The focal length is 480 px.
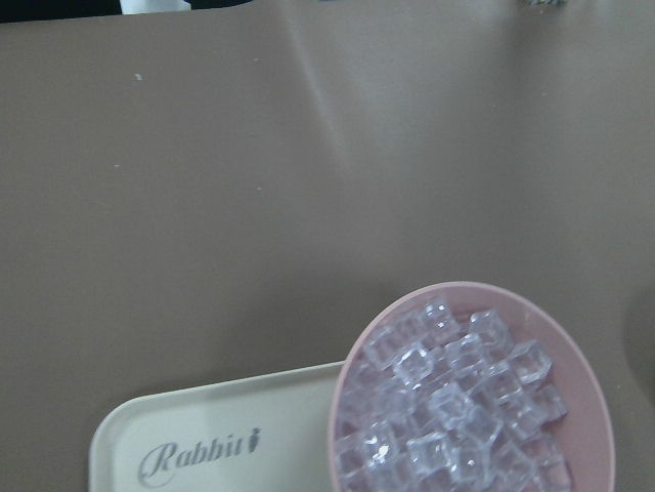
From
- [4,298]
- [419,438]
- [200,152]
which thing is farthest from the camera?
[200,152]

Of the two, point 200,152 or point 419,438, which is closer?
point 419,438

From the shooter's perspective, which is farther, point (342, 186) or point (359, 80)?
point (359, 80)

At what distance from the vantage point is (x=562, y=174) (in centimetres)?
52.2

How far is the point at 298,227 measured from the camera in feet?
1.419

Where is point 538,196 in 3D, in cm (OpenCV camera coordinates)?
(22.4, -5.6, 50.5)

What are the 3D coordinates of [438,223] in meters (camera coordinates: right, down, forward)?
(0.108, -0.024, 0.467)

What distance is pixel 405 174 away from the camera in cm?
47.7

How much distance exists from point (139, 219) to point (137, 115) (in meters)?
0.103

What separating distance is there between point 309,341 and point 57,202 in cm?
23.8

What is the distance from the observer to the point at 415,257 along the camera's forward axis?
0.449 m

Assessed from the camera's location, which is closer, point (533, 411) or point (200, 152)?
point (533, 411)

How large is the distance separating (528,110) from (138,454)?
517 millimetres

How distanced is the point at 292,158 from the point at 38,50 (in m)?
0.250

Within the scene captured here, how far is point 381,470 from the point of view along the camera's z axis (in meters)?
0.312

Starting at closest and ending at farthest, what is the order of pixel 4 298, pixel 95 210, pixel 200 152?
1. pixel 4 298
2. pixel 95 210
3. pixel 200 152

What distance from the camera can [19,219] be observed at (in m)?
0.380

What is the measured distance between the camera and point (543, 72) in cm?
56.8

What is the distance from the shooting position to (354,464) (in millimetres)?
309

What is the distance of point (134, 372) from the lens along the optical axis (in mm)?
362

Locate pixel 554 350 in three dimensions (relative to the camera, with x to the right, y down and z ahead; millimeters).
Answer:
(166, 74, 348)

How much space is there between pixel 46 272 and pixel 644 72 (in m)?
0.715

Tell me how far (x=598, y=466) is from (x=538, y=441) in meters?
0.040
